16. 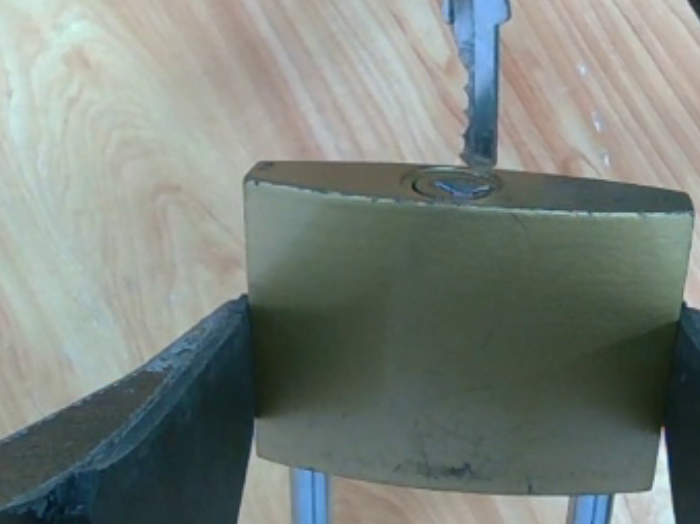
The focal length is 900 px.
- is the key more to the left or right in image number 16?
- right
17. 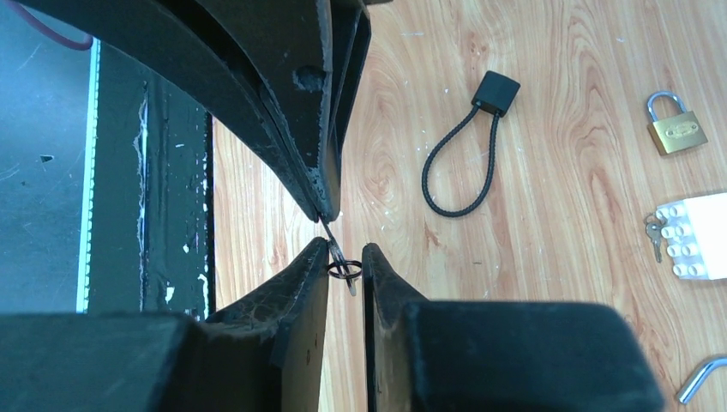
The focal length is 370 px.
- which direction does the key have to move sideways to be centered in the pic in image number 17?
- left
